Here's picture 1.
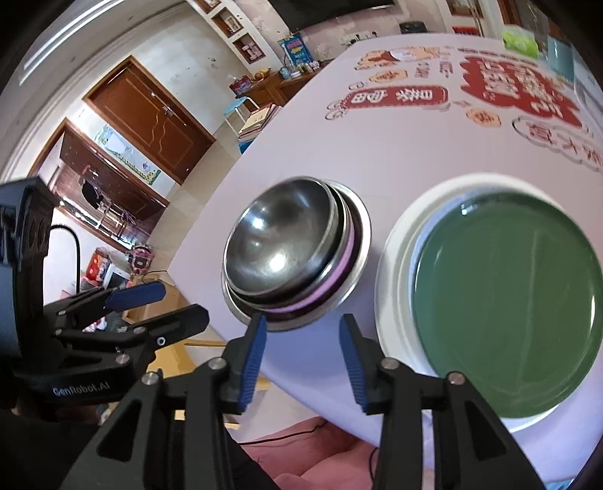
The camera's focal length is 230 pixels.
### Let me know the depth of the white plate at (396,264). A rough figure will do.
18 cm

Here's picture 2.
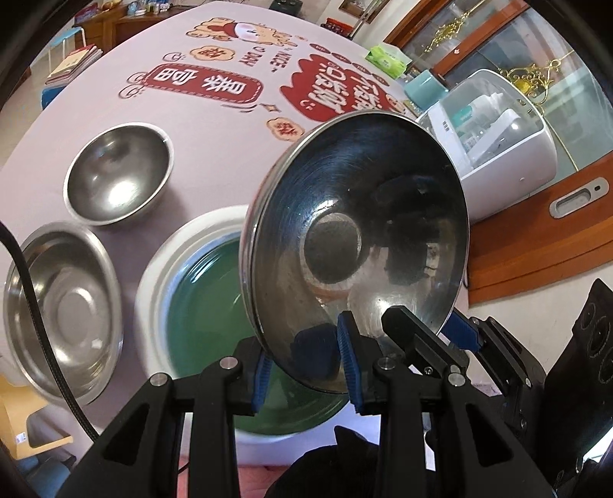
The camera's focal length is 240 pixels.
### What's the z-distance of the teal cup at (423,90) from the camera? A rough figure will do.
53 cm

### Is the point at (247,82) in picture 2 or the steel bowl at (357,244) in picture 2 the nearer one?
the steel bowl at (357,244) in picture 2

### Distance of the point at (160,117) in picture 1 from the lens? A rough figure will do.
240 cm

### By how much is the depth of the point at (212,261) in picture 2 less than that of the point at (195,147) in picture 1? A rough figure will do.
279 cm

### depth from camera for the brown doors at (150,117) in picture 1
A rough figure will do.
229 cm

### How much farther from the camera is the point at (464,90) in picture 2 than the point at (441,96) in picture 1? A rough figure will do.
6 cm

